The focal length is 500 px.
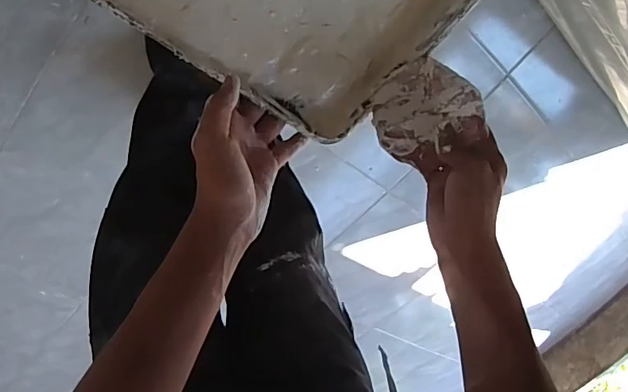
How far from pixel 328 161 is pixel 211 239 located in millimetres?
808

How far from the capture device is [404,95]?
17.19 inches

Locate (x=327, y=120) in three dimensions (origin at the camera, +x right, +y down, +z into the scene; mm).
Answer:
(13, -72, 475)

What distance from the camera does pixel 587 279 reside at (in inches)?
66.53

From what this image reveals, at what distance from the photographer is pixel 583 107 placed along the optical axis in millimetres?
1164

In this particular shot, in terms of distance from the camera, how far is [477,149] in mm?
440

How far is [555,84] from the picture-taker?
1116 millimetres

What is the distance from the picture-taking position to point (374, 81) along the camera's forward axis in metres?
0.452

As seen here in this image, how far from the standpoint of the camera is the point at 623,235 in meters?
1.651

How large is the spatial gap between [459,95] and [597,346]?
1.890 m

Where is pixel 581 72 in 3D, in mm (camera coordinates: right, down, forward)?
(682, -285, 1097)

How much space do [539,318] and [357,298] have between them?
0.826 metres

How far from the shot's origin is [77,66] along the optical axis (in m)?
0.886

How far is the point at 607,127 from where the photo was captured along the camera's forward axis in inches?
47.70

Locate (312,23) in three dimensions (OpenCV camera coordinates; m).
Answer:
(0.000, -0.147, 0.409)
